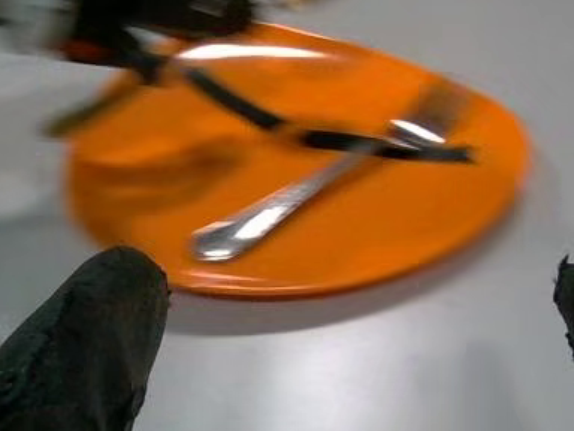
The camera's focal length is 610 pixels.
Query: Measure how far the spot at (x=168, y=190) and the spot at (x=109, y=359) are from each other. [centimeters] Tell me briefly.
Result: About 21.1 centimeters, straight-line.
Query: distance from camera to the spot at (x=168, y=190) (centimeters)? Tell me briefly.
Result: 28.6 centimeters, roughly.
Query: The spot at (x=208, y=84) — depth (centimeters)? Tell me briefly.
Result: 34.4 centimeters or so.
